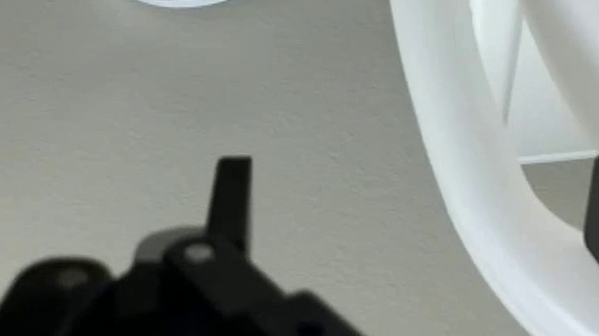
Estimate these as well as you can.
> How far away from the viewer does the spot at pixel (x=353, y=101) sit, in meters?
1.181
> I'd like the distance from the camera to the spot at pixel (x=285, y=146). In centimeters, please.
119.6
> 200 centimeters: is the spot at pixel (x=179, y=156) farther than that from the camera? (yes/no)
No.
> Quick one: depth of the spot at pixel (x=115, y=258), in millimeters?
1234
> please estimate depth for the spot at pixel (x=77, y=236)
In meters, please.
1.258
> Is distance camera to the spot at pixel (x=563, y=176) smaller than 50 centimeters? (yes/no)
No.
